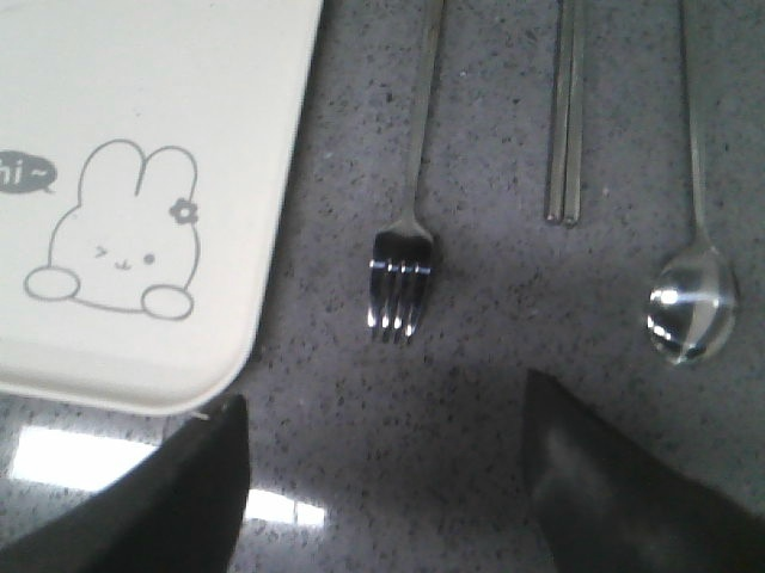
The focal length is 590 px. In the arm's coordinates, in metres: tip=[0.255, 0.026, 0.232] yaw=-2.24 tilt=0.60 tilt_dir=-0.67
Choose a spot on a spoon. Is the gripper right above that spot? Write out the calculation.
Spoon: pixel (692, 305)
Going straight down, the gripper lands at: (392, 425)
Offset right in the image: about 0.124 m
Offset up in the image: about 0.047 m
Image right, in the arm's axes = (cos(yaw), sin(yaw)) = (cos(-2.24), sin(-2.24)) = (-0.620, -0.784)
Image up, in the arm's axes = (-sin(yaw), cos(yaw)) = (0.784, -0.620)
Move = offset right * image right + offset up * image up = 0.124 * (-0.620, -0.784) + 0.047 * (0.784, -0.620) = (-0.040, -0.126) m
Target = tip + move = (0.255, 0.026) + (-0.040, -0.126) = (0.215, -0.100) m
Distance to move = sqrt((-0.040)^2 + (-0.126)^2) = 0.132 m
Lined up (within 0.02 m)? 0.132 >= 0.02, so no
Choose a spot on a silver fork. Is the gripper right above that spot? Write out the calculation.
Silver fork: pixel (403, 275)
Going straight down, the gripper lands at: (392, 425)
Offset right in the image: about 0.005 m
Offset up in the image: about 0.059 m
Image right, in the arm's axes = (cos(yaw), sin(yaw)) = (cos(-2.24), sin(-2.24)) = (-0.620, -0.784)
Image up, in the arm's axes = (-sin(yaw), cos(yaw)) = (0.784, -0.620)
Move = offset right * image right + offset up * image up = 0.005 * (-0.620, -0.784) + 0.059 * (0.784, -0.620) = (0.043, -0.040) m
Target = tip + move = (0.255, 0.026) + (0.043, -0.040) = (0.298, -0.014) m
Distance to move = sqrt(0.043^2 + (-0.040)^2) = 0.059 m
Lined up (within 0.02 m)? 0.059 >= 0.02, so no
